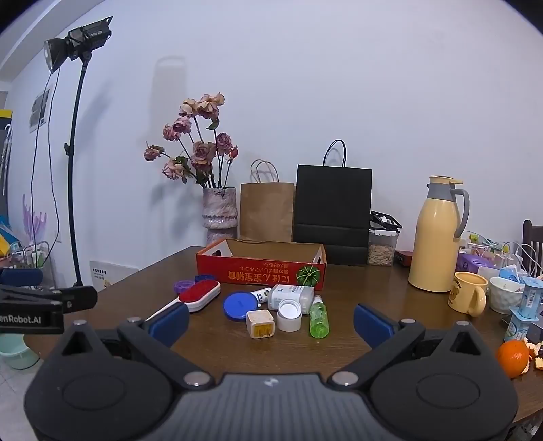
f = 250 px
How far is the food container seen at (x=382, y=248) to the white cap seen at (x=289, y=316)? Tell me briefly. Just about 528 mm.
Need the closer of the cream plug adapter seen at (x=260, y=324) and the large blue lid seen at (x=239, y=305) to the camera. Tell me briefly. The cream plug adapter is closer to the camera.
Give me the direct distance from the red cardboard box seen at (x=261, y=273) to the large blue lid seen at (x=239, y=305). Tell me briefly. Around 161 mm, point to point.
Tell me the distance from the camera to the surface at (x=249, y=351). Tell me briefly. Roughly 362 mm from the viewpoint.
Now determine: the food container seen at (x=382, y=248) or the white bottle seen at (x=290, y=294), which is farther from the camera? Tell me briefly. The food container is deeper.
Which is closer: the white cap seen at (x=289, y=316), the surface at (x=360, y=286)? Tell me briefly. the white cap seen at (x=289, y=316)
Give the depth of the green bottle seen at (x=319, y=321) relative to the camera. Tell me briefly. I'd estimate 405 mm.
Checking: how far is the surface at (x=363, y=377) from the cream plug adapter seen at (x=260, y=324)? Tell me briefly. roughly 350 mm
